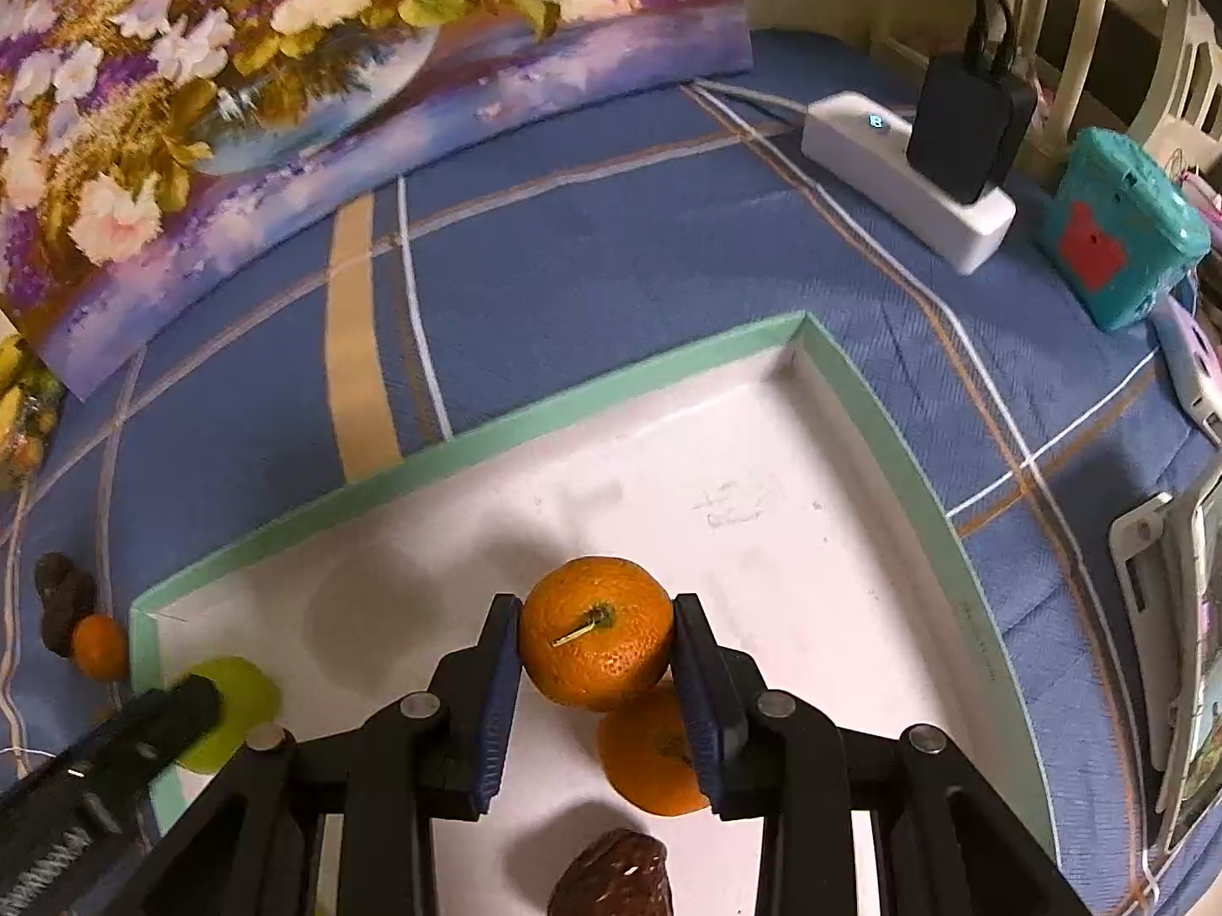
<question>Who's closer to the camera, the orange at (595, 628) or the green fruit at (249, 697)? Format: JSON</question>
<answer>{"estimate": "orange"}</answer>
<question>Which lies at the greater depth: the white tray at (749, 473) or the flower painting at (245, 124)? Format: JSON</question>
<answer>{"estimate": "flower painting"}</answer>
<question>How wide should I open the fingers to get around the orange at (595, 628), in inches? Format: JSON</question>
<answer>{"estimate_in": 1.2}</answer>
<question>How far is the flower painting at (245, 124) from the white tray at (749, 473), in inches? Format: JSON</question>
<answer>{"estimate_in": 13.0}</answer>
